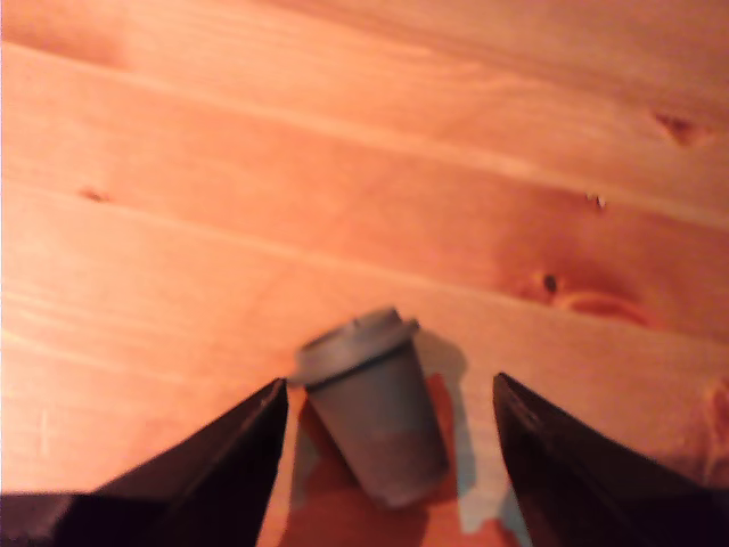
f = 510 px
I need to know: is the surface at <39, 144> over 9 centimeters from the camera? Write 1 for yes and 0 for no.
1
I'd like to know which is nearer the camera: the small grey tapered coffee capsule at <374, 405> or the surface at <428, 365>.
The small grey tapered coffee capsule at <374, 405> is in front.
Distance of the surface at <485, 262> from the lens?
I'd say 6.7 inches.
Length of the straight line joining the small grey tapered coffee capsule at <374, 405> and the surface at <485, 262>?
I'd say 2.9 inches.
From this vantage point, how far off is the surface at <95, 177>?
Estimated at 6.2 inches.
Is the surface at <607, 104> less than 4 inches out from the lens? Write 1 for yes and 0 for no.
0
